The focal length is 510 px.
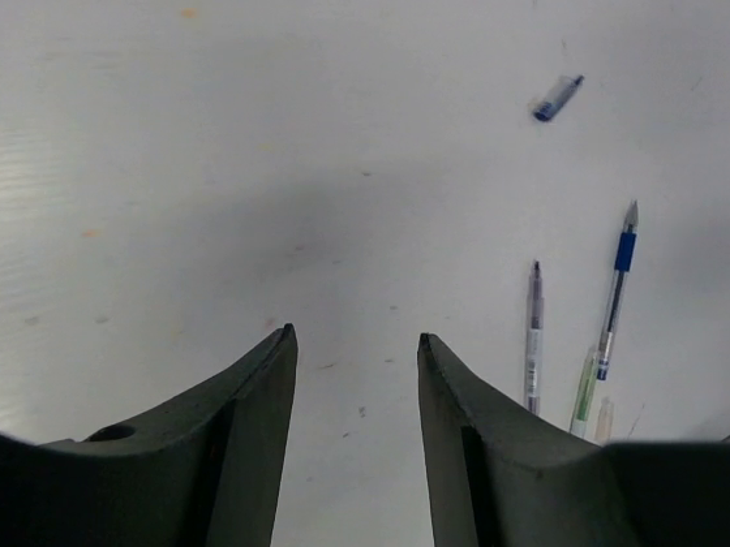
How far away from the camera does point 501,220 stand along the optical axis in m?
0.327

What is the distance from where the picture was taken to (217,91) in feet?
0.797

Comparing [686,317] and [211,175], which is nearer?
[211,175]

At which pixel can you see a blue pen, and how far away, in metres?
(617, 292), 0.380 metres

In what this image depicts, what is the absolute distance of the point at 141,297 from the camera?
0.238 meters

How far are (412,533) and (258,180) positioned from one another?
239mm

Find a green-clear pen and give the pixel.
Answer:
[584,390]

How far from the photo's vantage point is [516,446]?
73mm

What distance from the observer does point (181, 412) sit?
87 millimetres

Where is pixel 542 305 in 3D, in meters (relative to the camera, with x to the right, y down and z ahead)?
(0.123, 0.022, 0.350)

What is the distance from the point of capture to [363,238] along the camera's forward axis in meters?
0.285

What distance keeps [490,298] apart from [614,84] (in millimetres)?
183

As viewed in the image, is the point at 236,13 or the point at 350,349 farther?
the point at 350,349

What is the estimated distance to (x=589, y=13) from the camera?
0.342 m

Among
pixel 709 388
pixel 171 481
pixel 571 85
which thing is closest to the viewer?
pixel 171 481

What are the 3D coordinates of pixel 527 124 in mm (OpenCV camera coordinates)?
(105, -97, 329)

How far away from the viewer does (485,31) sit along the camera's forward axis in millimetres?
306

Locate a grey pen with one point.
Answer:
[533, 337]

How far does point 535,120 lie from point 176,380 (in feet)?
0.875

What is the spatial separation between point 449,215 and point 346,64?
4.11 inches
